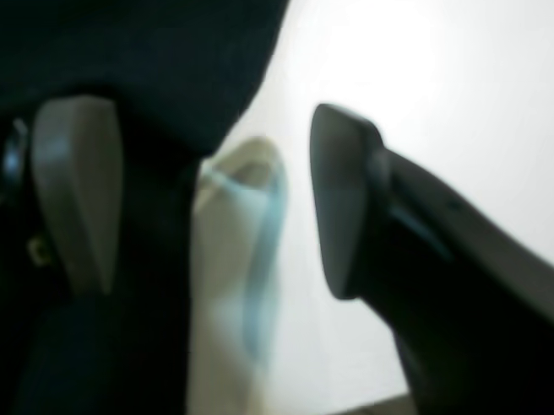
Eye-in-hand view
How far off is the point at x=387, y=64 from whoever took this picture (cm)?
About 12.8 centimetres.

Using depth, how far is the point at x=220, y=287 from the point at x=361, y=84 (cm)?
About 6.5 centimetres.

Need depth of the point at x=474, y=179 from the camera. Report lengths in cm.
About 13.6 centimetres.

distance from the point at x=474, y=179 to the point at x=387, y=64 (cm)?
About 4.0 centimetres.

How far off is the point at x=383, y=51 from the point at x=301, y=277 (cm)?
About 6.5 centimetres.

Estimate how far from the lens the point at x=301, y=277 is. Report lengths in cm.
About 12.1 centimetres.

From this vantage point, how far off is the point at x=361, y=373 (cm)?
About 12.6 centimetres.

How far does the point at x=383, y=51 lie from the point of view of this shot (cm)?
About 12.8 centimetres.

